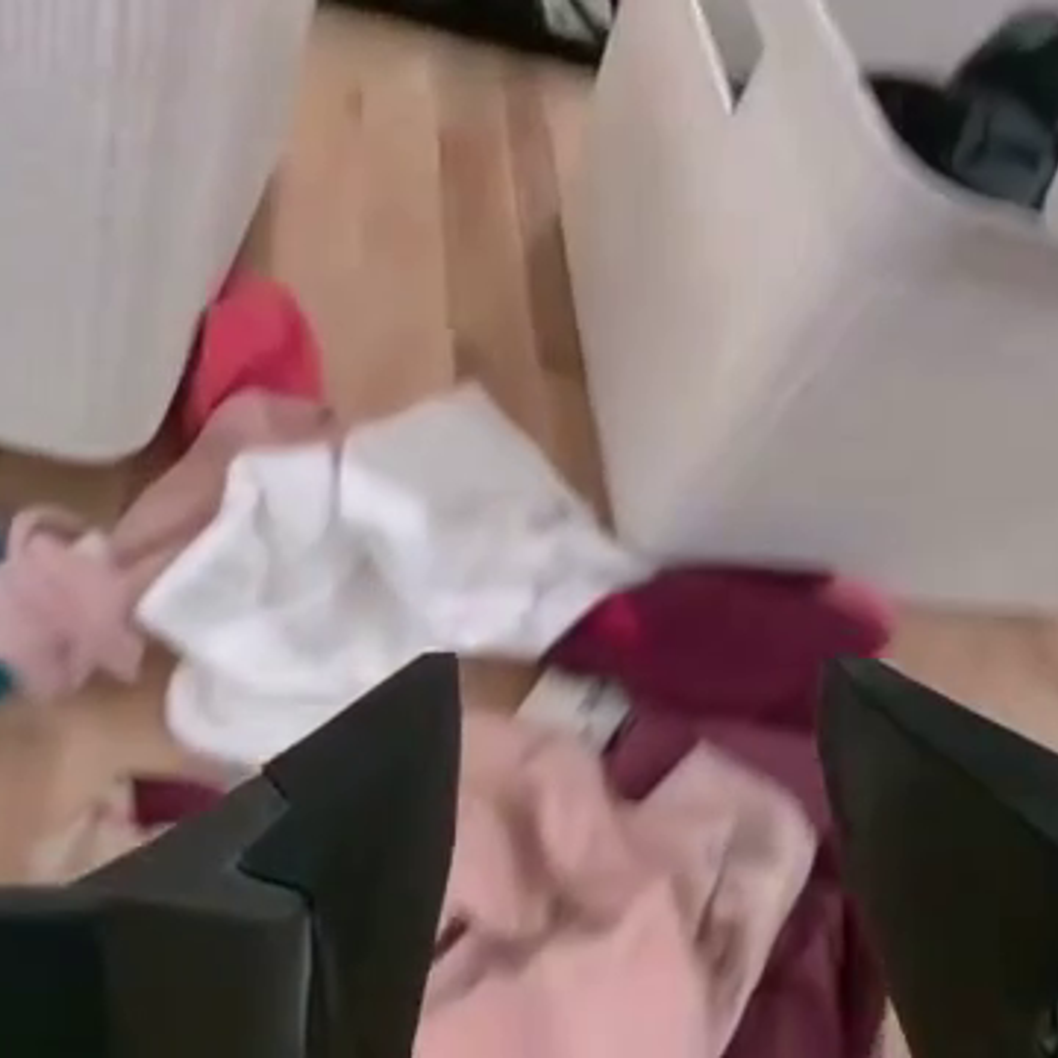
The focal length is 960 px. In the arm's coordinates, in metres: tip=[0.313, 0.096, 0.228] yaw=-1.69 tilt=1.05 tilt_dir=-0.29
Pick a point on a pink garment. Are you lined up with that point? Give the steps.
Pink garment: at (48, 603)
Going straight down, the gripper lands at: (353, 1047)
Error right in the image ≈ -0.111 m
Error up in the image ≈ 0.104 m
Image right, in the arm's axes = (cos(yaw), sin(yaw)) = (cos(-1.69), sin(-1.69)) = (-0.119, -0.993)
Image up, in the arm's axes = (-sin(yaw), cos(yaw)) = (0.993, -0.119)
Move = error right × image right + error up × image up = -0.111 × (-0.119, -0.993) + 0.104 × (0.993, -0.119) = (0.116, 0.098) m
Target = tip + move = (0.313, 0.096) + (0.116, 0.098) = (0.429, 0.194) m
Distance to move = √(0.116² + 0.098²) = 0.152 m
Lined up (within 0.02 m)? 0.152 ≥ 0.02, so no
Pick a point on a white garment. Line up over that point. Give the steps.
White garment: at (401, 545)
Going straight down, the gripper lands at: (353, 1047)
Error right in the image ≈ -0.009 m (measured in the arm's xy plane; from this camera angle, the point appears right of the landing spot)
Error up in the image ≈ 0.150 m
Image right, in the arm's axes = (cos(yaw), sin(yaw)) = (cos(-1.69), sin(-1.69)) = (-0.119, -0.993)
Image up, in the arm's axes = (-sin(yaw), cos(yaw)) = (0.993, -0.119)
Move = error right × image right + error up × image up = -0.009 × (-0.119, -0.993) + 0.150 × (0.993, -0.119) = (0.150, -0.009) m
Target = tip + move = (0.313, 0.096) + (0.150, -0.009) = (0.463, 0.087) m
Distance to move = √(0.150² + (-0.009)²) = 0.150 m
Already lined up (within 0.02 m)? 0.150 ≥ 0.02, so no
